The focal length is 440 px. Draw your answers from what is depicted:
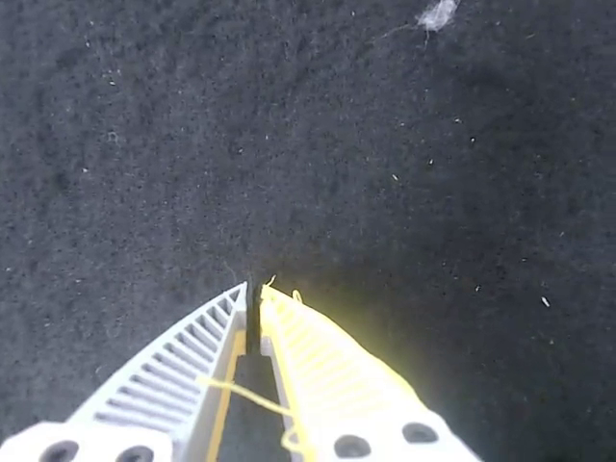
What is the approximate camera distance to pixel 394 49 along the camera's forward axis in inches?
5.68

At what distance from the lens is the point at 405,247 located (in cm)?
13.9

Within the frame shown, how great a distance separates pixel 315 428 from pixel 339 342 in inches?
0.97

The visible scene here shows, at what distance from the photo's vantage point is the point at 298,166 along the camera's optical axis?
0.141 meters

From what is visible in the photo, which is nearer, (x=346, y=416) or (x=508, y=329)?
(x=346, y=416)

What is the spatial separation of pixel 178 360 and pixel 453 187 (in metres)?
0.097

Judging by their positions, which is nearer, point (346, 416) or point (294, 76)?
point (346, 416)

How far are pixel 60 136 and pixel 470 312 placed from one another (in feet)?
0.471

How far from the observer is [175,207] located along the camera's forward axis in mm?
141

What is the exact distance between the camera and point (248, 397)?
13.6 centimetres

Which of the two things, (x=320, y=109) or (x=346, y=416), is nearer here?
(x=346, y=416)

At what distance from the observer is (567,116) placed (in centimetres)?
14.1

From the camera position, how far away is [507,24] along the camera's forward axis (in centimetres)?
14.4

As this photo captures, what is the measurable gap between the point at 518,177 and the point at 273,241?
0.080 m

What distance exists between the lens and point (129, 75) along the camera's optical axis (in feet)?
0.477

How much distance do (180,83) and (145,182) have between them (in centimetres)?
3.5

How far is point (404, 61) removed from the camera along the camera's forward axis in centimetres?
14.4

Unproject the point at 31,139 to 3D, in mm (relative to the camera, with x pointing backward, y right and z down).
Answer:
(-145, -88, -28)

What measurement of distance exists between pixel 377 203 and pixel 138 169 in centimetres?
7.8

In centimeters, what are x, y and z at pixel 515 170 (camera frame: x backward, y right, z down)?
(-14.0, 6.9, -1.7)

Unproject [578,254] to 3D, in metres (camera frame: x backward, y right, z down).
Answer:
(-0.137, 0.088, 0.009)
